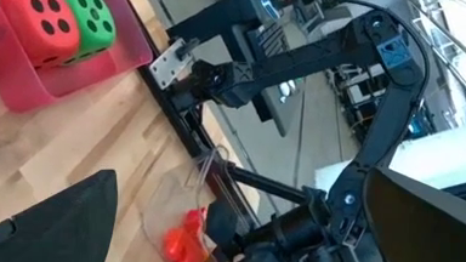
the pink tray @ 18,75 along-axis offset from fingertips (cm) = 30
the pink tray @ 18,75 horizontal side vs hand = left
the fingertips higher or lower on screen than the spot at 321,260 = higher
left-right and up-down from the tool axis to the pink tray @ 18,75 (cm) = 21 to the left and 5 down
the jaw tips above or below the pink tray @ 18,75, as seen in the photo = below
